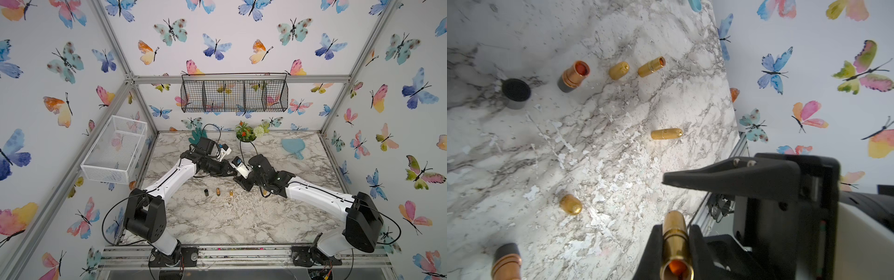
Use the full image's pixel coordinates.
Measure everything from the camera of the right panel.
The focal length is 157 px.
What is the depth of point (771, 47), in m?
0.546
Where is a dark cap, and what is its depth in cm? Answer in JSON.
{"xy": [516, 91], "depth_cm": 14.3}
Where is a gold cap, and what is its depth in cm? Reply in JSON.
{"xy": [618, 69], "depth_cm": 24.1}
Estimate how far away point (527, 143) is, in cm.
18.1
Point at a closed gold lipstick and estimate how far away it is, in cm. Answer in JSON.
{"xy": [666, 133], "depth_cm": 28.9}
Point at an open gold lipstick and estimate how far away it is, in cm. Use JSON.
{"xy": [652, 66], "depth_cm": 27.0}
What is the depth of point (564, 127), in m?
0.208
